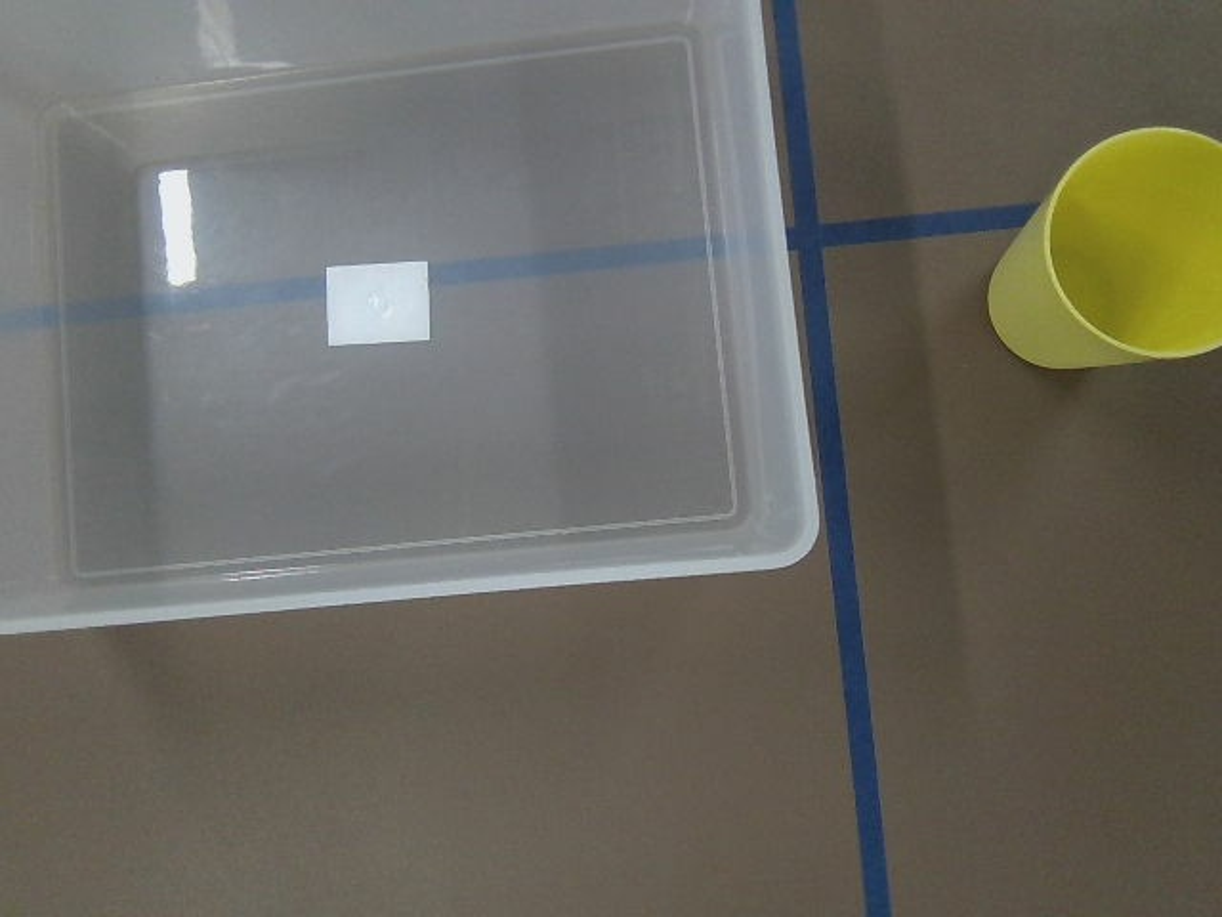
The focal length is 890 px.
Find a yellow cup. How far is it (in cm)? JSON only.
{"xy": [1110, 281], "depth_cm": 36.9}
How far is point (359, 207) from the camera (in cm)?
39.0
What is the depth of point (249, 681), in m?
0.379
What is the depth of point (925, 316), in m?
0.373
